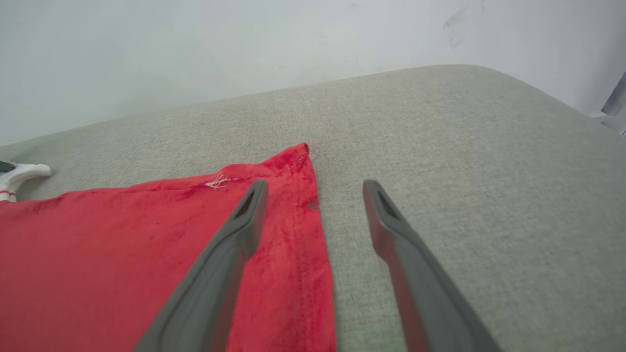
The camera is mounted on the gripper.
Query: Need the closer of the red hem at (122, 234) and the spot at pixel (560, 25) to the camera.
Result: the red hem at (122, 234)
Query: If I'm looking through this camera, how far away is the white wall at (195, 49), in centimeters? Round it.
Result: 48 centimeters
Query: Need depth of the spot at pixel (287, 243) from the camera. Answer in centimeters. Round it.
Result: 15 centimeters
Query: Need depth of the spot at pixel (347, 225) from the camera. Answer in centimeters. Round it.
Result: 15 centimeters
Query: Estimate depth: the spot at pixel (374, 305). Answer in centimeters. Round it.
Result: 12 centimeters
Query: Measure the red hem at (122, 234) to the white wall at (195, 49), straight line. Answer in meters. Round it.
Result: 0.44 meters
